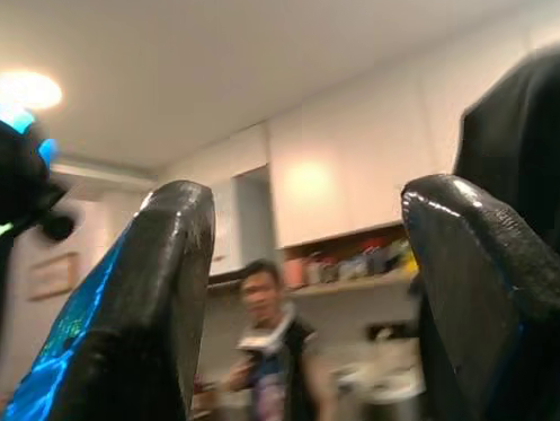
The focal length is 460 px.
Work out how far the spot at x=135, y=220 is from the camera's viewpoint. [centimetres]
approximately 7.7 cm
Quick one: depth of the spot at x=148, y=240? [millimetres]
approximately 70 mm
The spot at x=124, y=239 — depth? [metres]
approximately 0.072 m
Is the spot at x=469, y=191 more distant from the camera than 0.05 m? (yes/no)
yes
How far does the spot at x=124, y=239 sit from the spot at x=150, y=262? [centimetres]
approximately 0.9 cm
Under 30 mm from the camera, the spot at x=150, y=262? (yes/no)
no
